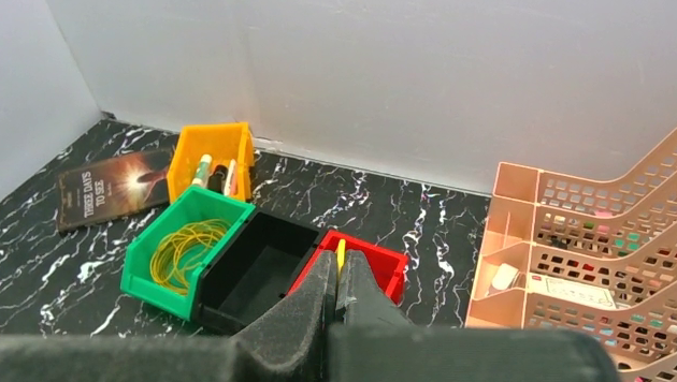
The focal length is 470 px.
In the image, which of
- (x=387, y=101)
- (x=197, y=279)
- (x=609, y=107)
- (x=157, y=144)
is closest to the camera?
(x=197, y=279)

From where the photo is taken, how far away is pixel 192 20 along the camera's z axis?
2.715 ft

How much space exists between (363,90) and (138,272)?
449mm

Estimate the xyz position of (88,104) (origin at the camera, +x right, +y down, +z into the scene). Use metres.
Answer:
(-0.540, -0.187, 1.042)

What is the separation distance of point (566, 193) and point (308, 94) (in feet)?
1.53

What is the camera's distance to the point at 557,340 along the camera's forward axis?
0.105 ft

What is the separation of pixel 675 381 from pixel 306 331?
53.8 cm

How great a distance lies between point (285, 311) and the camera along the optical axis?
0.09 meters

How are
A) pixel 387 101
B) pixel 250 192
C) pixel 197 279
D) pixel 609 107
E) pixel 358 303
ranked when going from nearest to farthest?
pixel 358 303
pixel 197 279
pixel 609 107
pixel 387 101
pixel 250 192

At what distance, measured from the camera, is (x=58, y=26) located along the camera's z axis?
93.8 cm

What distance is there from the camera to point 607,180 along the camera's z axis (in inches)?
26.91

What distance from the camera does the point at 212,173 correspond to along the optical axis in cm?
87.3

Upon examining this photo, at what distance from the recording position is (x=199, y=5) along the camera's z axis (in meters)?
0.80

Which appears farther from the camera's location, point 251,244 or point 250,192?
point 250,192

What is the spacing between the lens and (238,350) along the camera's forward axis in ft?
0.13

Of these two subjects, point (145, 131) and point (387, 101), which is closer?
point (387, 101)

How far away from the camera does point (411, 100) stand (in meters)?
0.77

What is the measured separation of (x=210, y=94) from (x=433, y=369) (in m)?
0.95

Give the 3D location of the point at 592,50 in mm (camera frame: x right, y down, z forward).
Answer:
(344, -190, 614)

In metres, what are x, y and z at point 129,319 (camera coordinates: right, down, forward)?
(-0.292, 0.180, 0.662)

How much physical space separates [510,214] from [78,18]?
859 mm

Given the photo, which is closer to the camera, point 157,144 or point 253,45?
point 253,45

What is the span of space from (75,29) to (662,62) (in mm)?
1002
